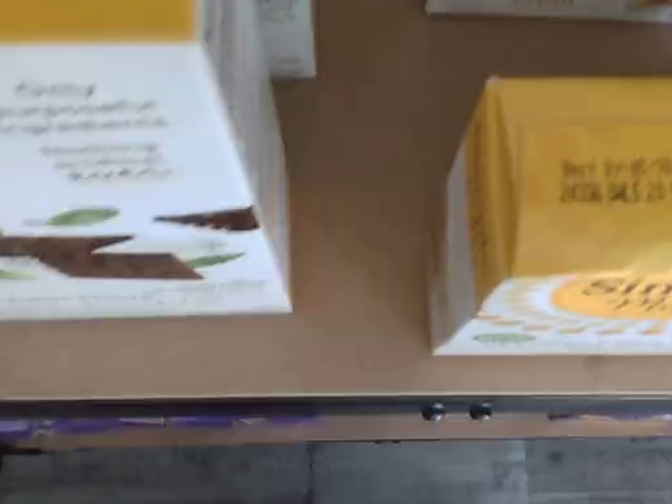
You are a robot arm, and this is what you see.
- Find the distance between the surface at column 249, row 121 and the camera. (Unit: centimetres)
- 16.4 cm
- Depth estimate for the surface at column 515, row 140, please. (Unit: centimetres)
- 16.4 cm
- For this image, determine the depth of the surface at column 631, row 438. (Unit: centimetres)
- 98.7 cm
